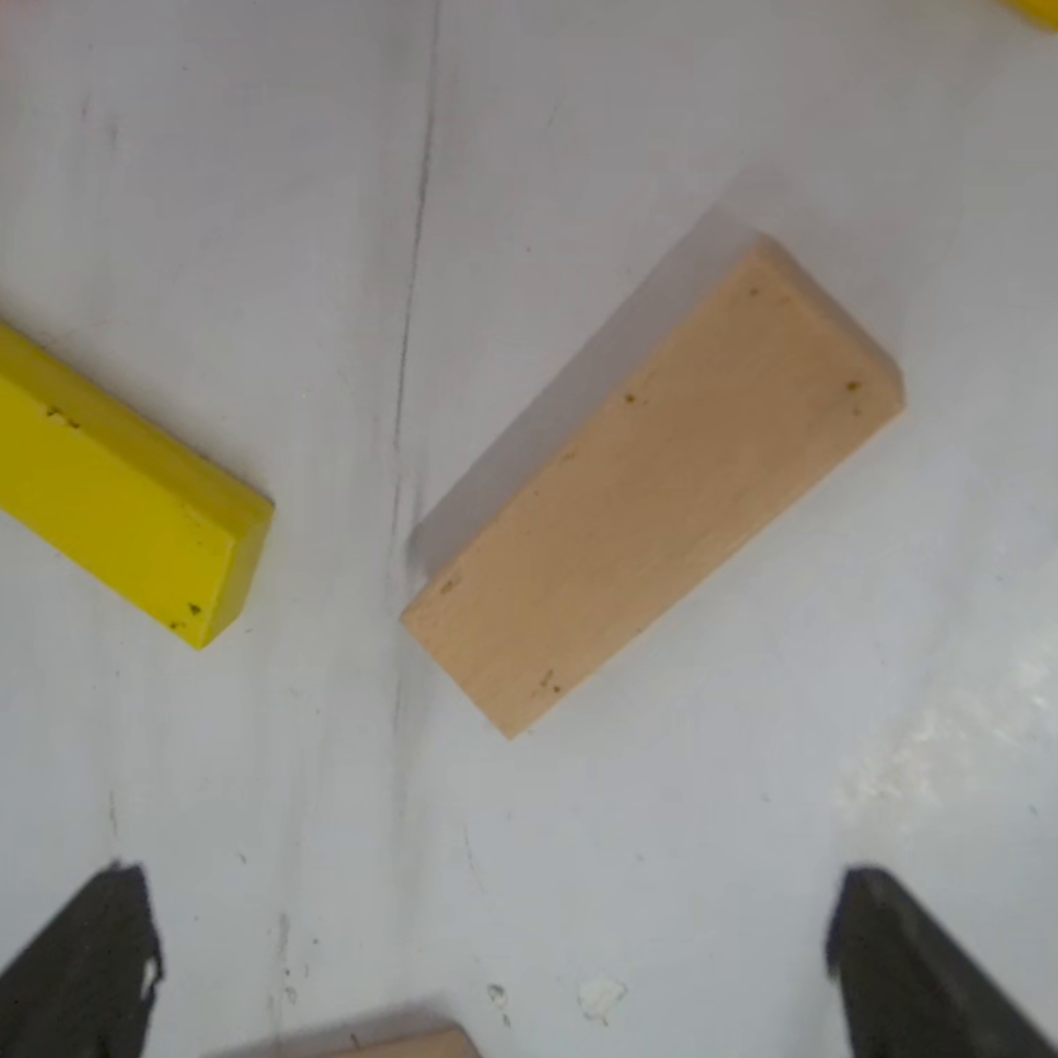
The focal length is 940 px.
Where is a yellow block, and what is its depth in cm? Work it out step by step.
Location: (75, 462)
Opposite edges: (24, 524), (114, 399)
Apparent size = sqrt((114 - 24)^2 + (524 - 399)^2) = 154 px
True size: about 3.3 cm
Depth = focal length * true size / apparent size = 940 * 3.3 / 154 = 20.1 cm
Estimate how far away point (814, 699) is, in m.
0.163
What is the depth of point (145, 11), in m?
0.178
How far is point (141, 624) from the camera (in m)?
0.221
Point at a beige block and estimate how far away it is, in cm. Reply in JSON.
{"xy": [655, 484], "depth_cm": 14.9}
